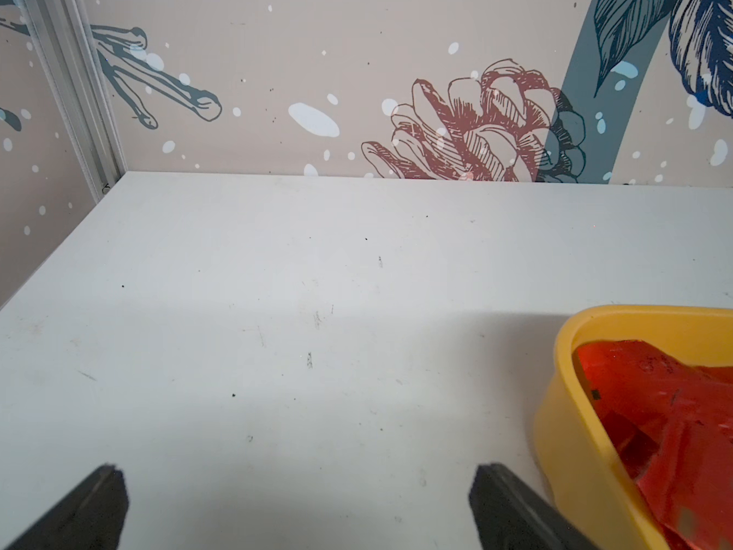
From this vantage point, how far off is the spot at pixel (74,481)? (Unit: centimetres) around 16.5 centimetres
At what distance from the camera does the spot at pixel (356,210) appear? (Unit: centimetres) around 38.5 centimetres
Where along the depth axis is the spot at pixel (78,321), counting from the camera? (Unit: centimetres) around 23.7 centimetres
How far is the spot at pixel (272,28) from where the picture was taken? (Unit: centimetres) around 37.4 centimetres
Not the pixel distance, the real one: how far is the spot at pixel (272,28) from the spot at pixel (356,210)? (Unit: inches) around 7.9 inches
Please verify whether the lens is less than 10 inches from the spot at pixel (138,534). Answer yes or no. yes
